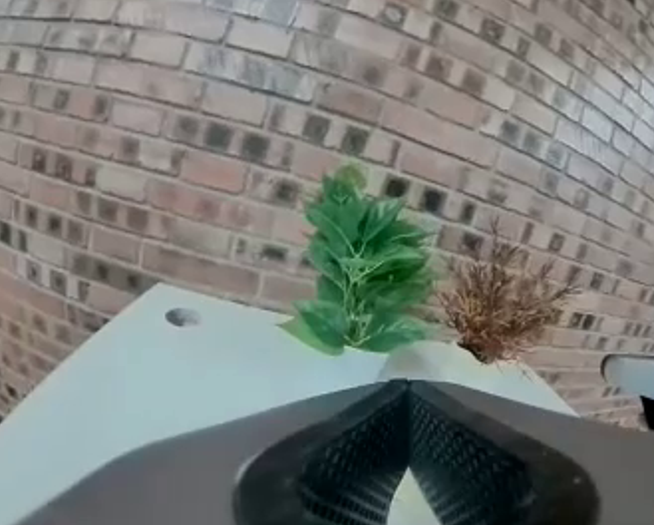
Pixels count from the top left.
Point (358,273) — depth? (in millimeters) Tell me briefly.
Seen from the camera, point (358,273) lies at a depth of 360 mm.
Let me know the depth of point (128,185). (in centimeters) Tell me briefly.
The camera sees point (128,185) at a depth of 51.9 cm.
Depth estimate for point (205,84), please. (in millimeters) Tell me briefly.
Point (205,84) has a depth from the camera of 467 mm.
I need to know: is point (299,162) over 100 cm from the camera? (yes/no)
no
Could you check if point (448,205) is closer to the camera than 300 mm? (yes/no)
no
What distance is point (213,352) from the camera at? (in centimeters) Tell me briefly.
Relative to the camera, point (213,352) sits at a depth of 43.5 cm.
